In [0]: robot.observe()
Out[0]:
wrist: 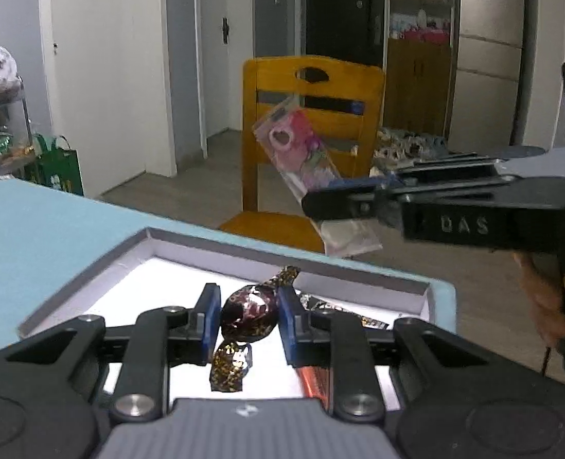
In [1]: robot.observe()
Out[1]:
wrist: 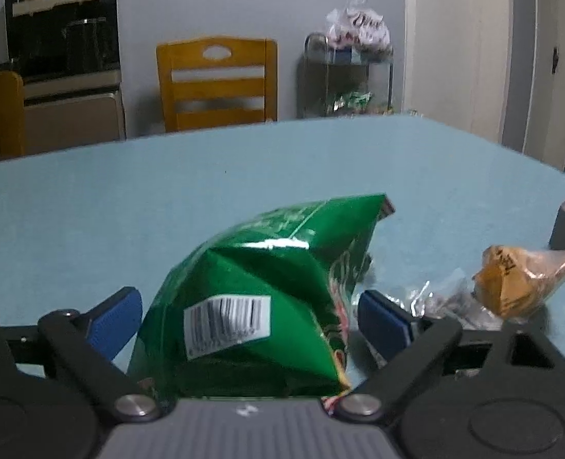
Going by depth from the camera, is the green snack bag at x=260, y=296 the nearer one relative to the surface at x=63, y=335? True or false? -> false
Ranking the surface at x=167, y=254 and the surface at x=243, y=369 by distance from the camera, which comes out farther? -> surface at x=167, y=254
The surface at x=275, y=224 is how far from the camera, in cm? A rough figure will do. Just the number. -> 14
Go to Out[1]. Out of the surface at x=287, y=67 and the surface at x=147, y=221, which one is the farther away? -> surface at x=287, y=67
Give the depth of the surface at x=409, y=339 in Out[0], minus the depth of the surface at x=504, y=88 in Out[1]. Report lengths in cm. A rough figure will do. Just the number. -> -191
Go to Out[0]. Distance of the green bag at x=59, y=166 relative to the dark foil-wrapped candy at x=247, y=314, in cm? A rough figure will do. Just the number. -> 169
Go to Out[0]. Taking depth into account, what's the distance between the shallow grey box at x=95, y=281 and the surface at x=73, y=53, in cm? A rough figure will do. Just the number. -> 186
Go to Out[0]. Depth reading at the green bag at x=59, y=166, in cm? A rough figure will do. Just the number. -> 148
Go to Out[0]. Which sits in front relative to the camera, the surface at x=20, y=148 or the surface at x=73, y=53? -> surface at x=20, y=148
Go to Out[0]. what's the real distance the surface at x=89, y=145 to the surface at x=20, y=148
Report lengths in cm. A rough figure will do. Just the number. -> 74
